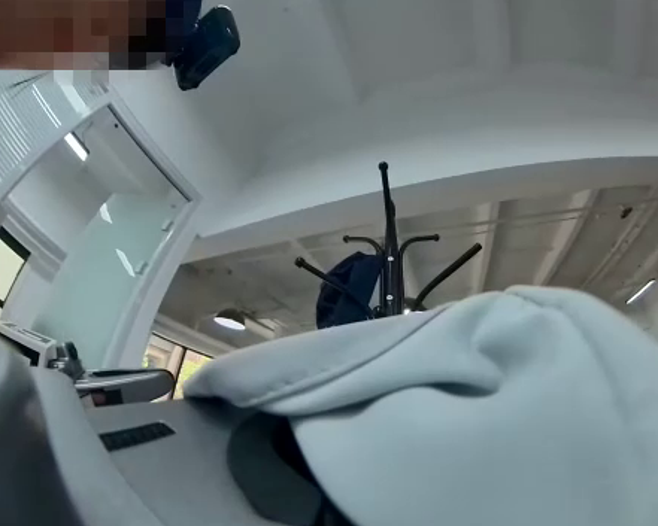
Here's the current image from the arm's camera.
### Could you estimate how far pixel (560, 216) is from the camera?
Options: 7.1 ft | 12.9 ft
7.1 ft

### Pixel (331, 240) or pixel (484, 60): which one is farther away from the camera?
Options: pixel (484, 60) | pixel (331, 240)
pixel (331, 240)

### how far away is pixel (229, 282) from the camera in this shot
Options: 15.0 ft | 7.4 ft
15.0 ft

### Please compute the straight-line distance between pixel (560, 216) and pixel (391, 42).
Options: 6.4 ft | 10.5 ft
10.5 ft

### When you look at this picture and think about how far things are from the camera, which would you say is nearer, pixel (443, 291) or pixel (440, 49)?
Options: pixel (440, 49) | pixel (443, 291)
pixel (440, 49)

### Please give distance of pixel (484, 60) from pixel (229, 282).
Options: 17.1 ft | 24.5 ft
17.1 ft

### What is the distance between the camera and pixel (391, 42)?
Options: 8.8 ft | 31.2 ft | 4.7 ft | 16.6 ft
4.7 ft

